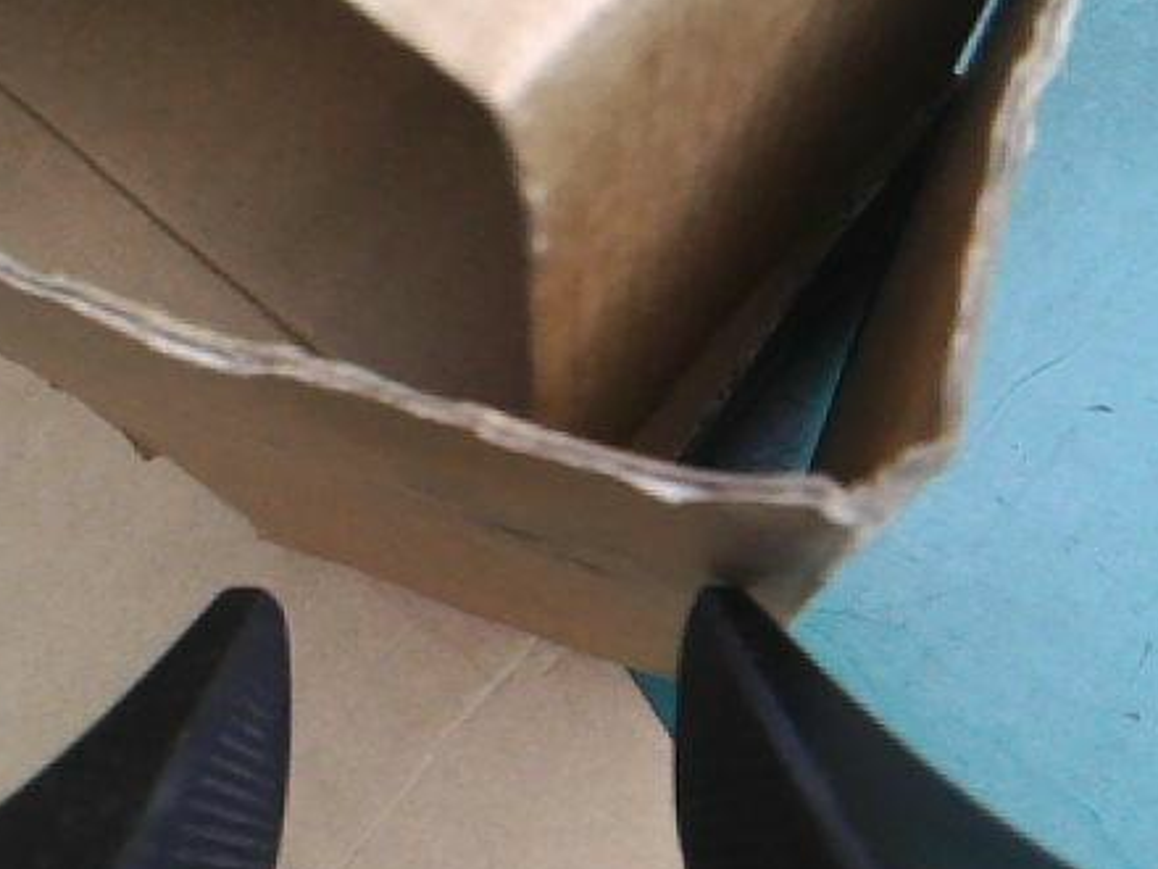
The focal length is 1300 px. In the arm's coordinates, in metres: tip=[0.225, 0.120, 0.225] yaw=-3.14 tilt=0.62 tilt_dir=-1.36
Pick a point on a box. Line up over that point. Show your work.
Box: at (711, 6)
Going straight down, the gripper lands at: (567, 676)
Offset right in the image: about 0.022 m
Offset up in the image: about 0.049 m
Image right, in the arm's axes = (cos(yaw), sin(yaw)) = (cos(-3.14), sin(-3.14)) = (-1.000, -0.002)
Image up, in the arm's axes = (-sin(yaw), cos(yaw)) = (0.002, -1.000)
Move = offset right * image right + offset up * image up = 0.022 * (-1.000, -0.002) + 0.049 * (0.002, -1.000) = (-0.022, -0.049) m
New position = tip + move = (0.225, 0.120) + (-0.022, -0.049) = (0.203, 0.071) m
Distance to move = sqrt((-0.022)^2 + (-0.049)^2) = 0.054 m
Lined up already (within 0.02 m)? 0.054 >= 0.02, so no
